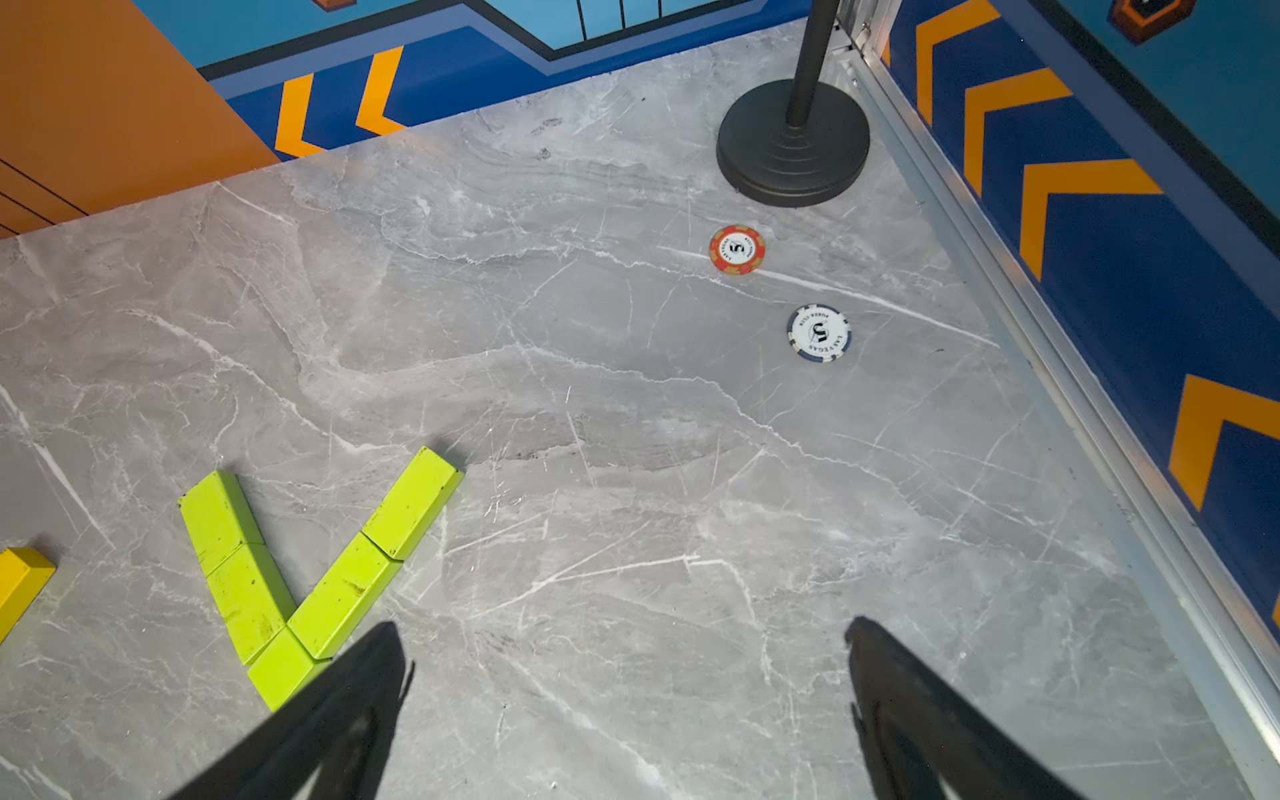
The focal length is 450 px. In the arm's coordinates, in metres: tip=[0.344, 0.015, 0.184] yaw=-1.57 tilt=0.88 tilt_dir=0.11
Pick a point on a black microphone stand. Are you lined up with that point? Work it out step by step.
Black microphone stand: at (792, 145)
Where the gripper would land if lowered vertically: (668, 618)
Error right in the image ≈ 0.105 m
Error up in the image ≈ 0.307 m
Image right, in the arm's axes = (cos(yaw), sin(yaw)) = (cos(-1.57), sin(-1.57)) = (0.001, -1.000)
Image up, in the arm's axes = (-sin(yaw), cos(yaw)) = (1.000, 0.001)
Move = error right × image right + error up × image up = 0.105 × (0.001, -1.000) + 0.307 × (1.000, 0.001) = (0.307, -0.105) m
Target = tip + move = (0.344, 0.015) + (0.307, -0.105) = (0.651, -0.090) m
Distance to move = √(0.307² + (-0.105)²) = 0.324 m
Lined up (within 0.02 m)? 0.324 ≥ 0.02, so no
